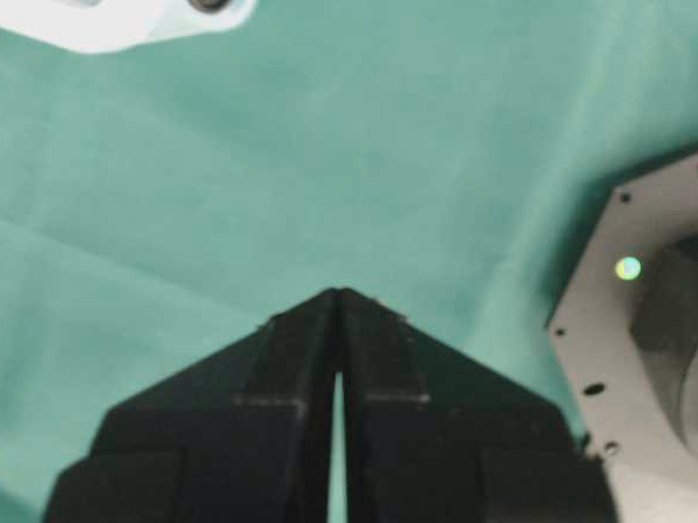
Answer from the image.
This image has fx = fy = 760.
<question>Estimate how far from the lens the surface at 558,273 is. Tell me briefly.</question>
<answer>Estimated at 41.3 cm.</answer>
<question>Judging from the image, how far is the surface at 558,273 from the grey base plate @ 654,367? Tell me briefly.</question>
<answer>Looks like 6.9 cm.</answer>
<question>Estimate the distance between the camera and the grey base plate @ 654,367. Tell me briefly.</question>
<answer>Depth: 37.5 cm.</answer>
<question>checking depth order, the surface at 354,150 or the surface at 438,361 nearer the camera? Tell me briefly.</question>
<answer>the surface at 438,361</answer>
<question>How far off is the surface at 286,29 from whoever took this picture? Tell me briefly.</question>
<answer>Its depth is about 39.0 cm.</answer>
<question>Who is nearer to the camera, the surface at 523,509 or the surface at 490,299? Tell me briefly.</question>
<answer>The surface at 523,509 sits closer.</answer>
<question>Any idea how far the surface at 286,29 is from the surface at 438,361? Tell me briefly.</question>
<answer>That's roughly 31.6 cm.</answer>
